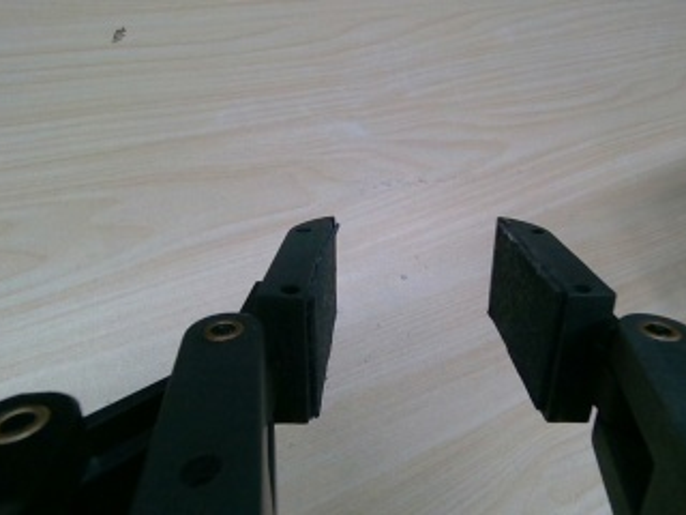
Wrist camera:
depth reading for point <367, 41> - 31.1 cm.
point <367, 41> ↔ point <28, 310> distance - 24.7 cm.
distance camera to point <526, 415> - 18.6 cm.
point <9, 237> depth (from camera) - 20.5 cm.
point <389, 46> / point <9, 237> distance - 24.1 cm.
